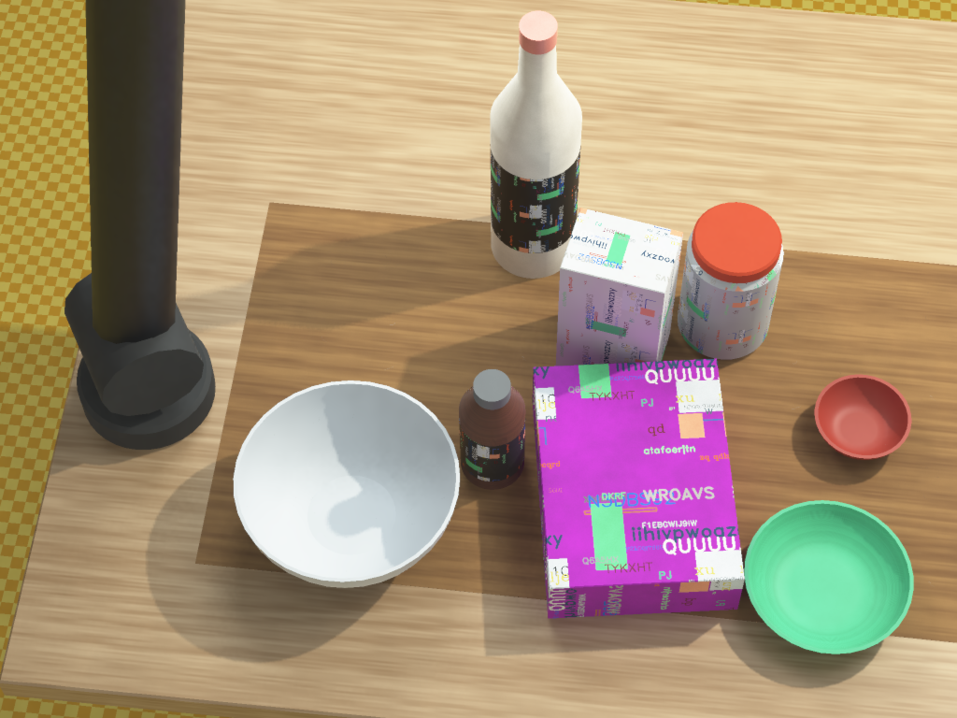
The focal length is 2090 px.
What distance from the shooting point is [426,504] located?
1730mm

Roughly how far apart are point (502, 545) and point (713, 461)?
0.188 metres

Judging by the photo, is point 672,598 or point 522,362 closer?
point 672,598

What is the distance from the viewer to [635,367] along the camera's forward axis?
174.8cm

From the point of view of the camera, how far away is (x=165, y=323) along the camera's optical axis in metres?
1.679

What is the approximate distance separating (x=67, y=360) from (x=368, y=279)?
2.916 feet

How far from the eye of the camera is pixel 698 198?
1.908 meters

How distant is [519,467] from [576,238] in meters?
0.200

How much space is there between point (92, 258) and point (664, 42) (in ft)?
2.140

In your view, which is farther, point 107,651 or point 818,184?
point 818,184

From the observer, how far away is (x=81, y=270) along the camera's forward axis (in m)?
2.714

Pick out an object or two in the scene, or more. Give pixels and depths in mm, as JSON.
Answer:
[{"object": "bowl", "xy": [347, 483], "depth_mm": 1756}]

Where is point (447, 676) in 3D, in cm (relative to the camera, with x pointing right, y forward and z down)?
(-2.5, 167.0, 25.3)

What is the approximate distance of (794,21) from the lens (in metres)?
2.014

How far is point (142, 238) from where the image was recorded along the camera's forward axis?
1.568 meters

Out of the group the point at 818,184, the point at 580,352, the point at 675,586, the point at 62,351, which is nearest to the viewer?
the point at 675,586

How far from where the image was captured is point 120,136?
4.827 feet

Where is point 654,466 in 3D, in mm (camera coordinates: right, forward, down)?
(143, 1699, 88)
